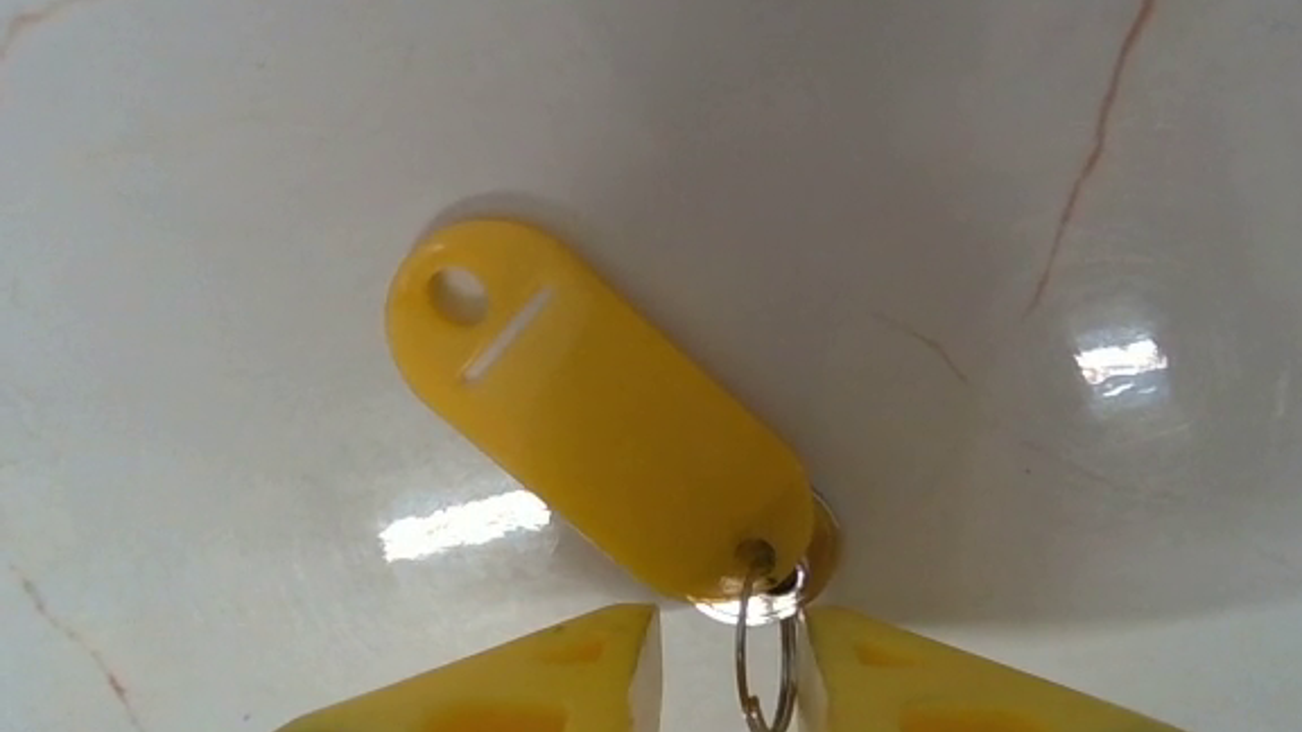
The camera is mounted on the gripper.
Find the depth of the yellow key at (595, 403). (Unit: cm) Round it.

9 cm

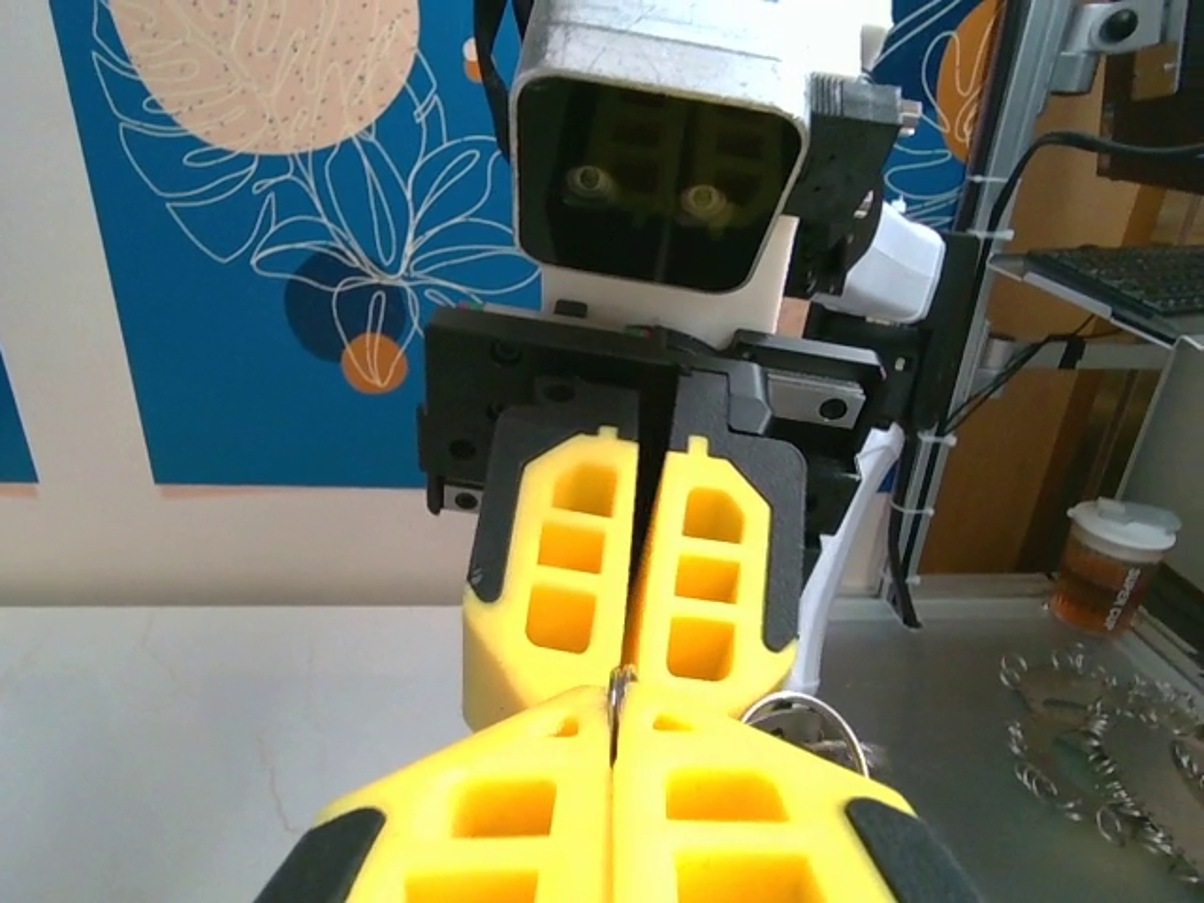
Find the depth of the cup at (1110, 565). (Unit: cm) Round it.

77 cm

